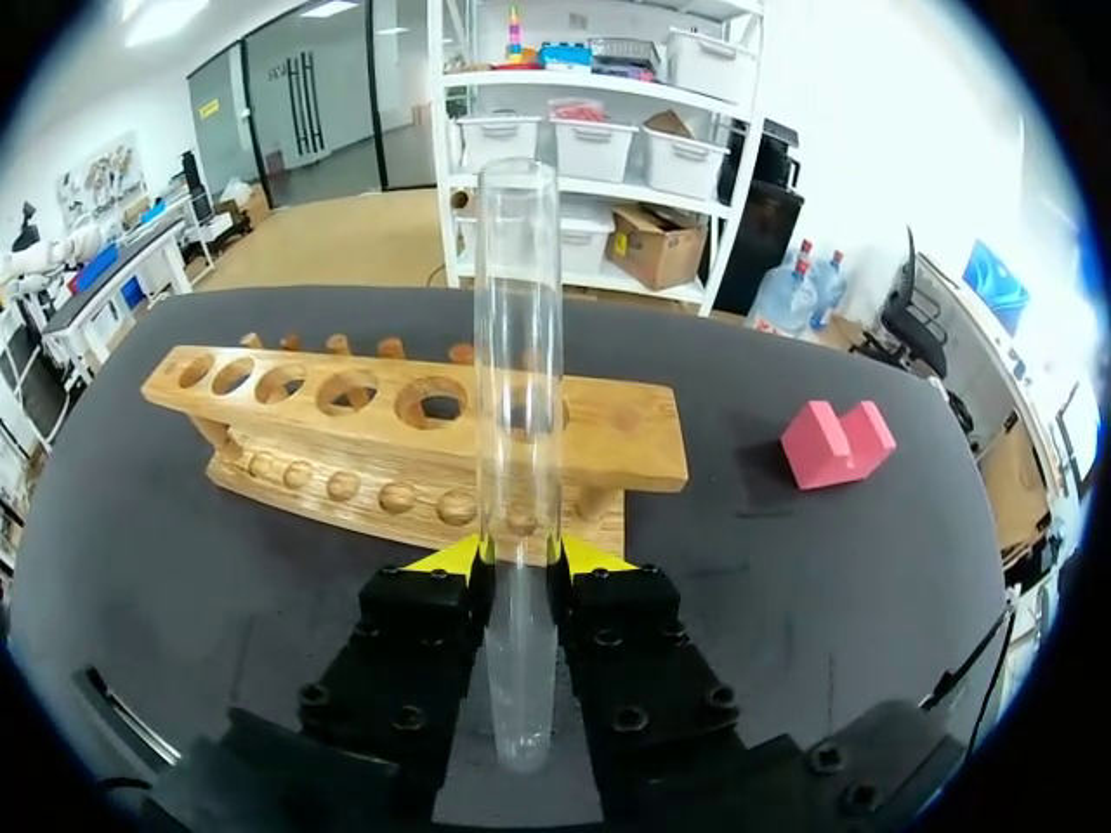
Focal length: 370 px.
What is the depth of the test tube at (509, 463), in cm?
9.2
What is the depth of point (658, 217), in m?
1.288
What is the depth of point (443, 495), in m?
0.157
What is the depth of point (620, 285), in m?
1.439
